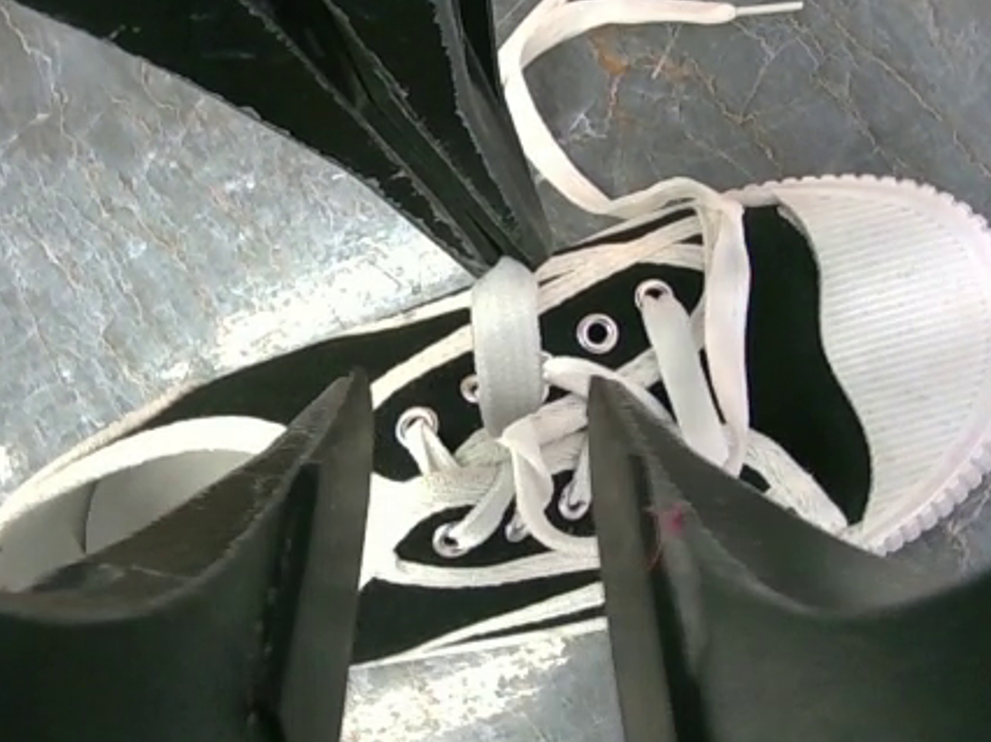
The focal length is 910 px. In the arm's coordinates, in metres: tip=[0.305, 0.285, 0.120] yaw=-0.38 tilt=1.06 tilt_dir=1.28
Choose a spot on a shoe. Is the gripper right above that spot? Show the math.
Shoe: pixel (829, 331)
Spot straight below the gripper: (504, 414)
Error right in the picture ~ 0.069 m
Error up in the picture ~ 0.019 m
Picture right, in the arm's axes = (cos(yaw), sin(yaw)) = (cos(-0.38), sin(-0.38)) = (0.929, -0.371)
Picture up, in the arm's axes = (-sin(yaw), cos(yaw)) = (0.371, 0.929)
Move = error right * picture right + error up * picture up = 0.069 * (0.929, -0.371) + 0.019 * (0.371, 0.929) = (0.071, -0.008) m
Goal = tip + move = (0.305, 0.285) + (0.071, -0.008) = (0.376, 0.277) m
Distance to move = sqrt(0.071**2 + (-0.008)**2) = 0.071 m
Lined up (within 0.02 m)? 0.071 >= 0.02, so no
